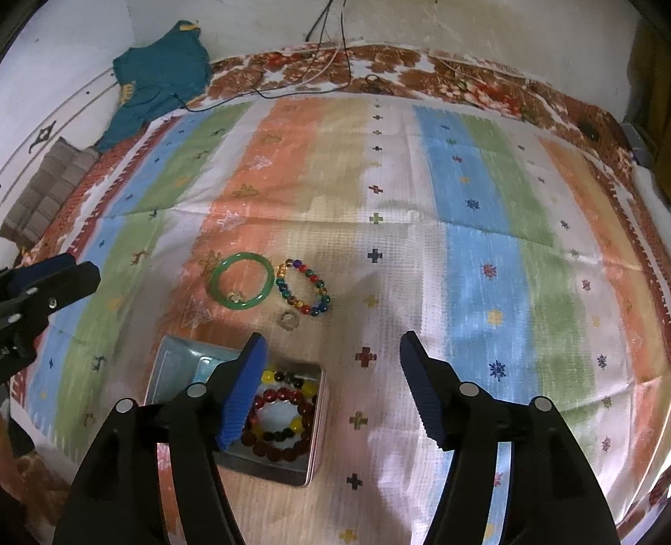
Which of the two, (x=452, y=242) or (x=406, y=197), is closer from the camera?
(x=452, y=242)

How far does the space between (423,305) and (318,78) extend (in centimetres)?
67.8

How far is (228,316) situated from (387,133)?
0.41 metres

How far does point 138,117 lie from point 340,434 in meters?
0.95

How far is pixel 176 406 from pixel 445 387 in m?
0.09

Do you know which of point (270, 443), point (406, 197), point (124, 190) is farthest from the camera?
point (124, 190)

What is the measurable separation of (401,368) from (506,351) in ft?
0.40

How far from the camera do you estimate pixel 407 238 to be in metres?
0.30

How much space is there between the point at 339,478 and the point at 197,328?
208 millimetres

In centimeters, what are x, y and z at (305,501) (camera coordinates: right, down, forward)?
(-2.6, 19.6, 16.4)

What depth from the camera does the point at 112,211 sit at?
0.38 m

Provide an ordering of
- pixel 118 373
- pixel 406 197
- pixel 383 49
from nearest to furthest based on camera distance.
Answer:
1. pixel 118 373
2. pixel 406 197
3. pixel 383 49

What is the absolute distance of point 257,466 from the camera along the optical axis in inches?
7.01

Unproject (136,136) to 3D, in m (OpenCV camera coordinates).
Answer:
(-0.587, -0.400, 0.543)

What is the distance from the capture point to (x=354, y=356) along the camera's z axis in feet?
0.78

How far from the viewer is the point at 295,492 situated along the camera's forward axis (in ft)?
0.56

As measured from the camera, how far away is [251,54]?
698 millimetres

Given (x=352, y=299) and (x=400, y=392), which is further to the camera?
(x=352, y=299)

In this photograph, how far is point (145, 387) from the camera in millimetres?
210

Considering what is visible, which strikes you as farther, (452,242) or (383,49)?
(383,49)

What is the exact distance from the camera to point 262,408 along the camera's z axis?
214mm

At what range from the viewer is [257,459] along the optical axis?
0.19m

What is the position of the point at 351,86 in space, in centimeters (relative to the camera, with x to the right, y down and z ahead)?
(4.2, -48.6, 57.4)
